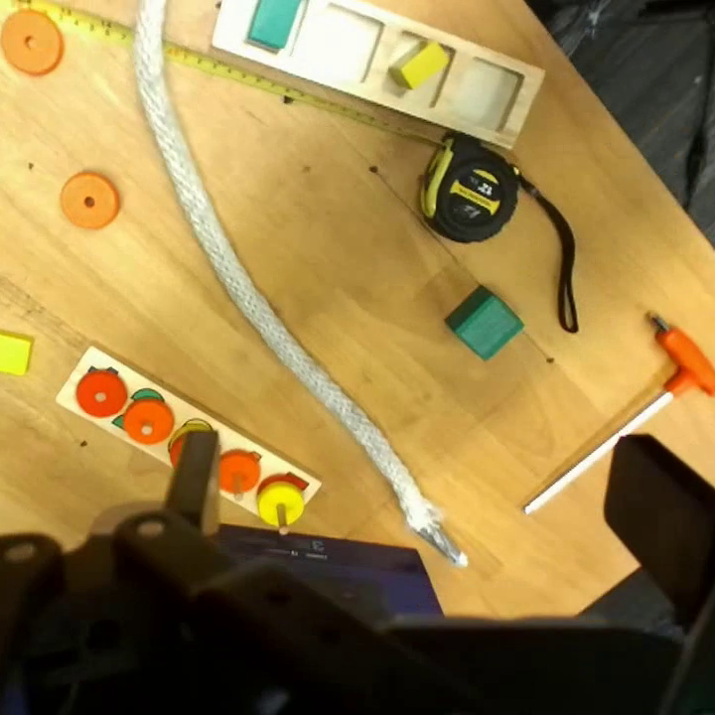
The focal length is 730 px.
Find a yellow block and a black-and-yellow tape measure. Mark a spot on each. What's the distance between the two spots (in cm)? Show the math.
Yellow block: pixel (411, 72), depth: about 45.6 cm
Black-and-yellow tape measure: pixel (473, 182), depth: about 47.7 cm
Difference in the image plane: about 7.7 cm
Depth difference = 47.7 - 45.6 = 2.1 cm
Total distance = sqrt(difference in the image plane^2 + depth difference^2) = sqrt(7.7^2 + 2.1^2) = 8.0 cm
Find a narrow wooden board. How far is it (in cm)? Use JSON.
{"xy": [354, 38], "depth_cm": 46.7}
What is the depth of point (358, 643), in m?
0.083
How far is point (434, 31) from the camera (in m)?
0.465
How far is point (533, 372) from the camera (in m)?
0.572
